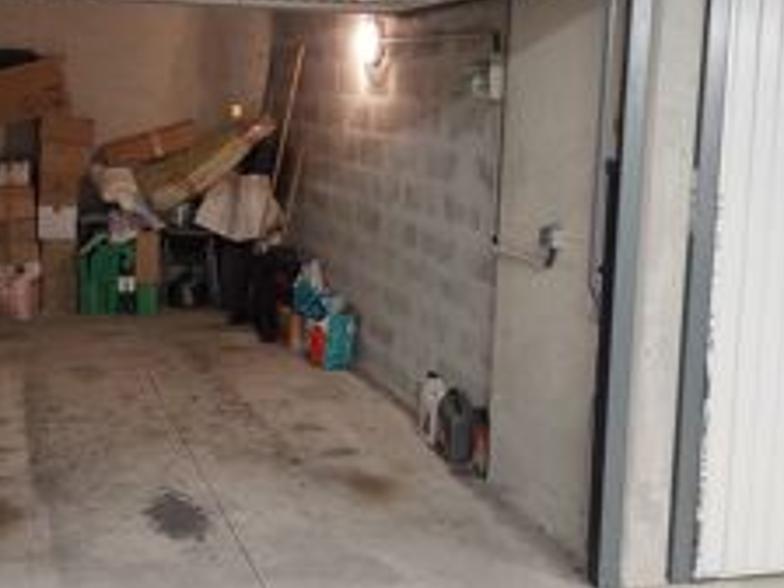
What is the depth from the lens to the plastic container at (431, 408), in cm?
495.2
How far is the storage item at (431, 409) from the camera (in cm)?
495.2
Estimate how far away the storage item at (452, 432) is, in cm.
476.7
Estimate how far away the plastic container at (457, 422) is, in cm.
476.7
